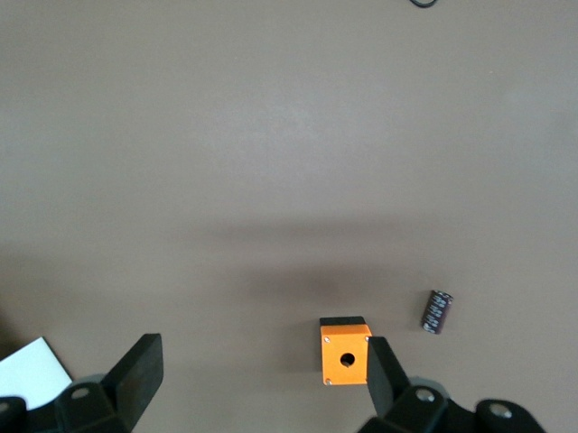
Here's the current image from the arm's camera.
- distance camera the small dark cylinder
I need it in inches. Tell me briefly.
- Somewhere near 21.0 in.
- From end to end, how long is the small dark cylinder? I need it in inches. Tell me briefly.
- 2.6 in.
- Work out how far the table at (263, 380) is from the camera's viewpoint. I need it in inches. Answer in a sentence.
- Its depth is about 22.9 in.
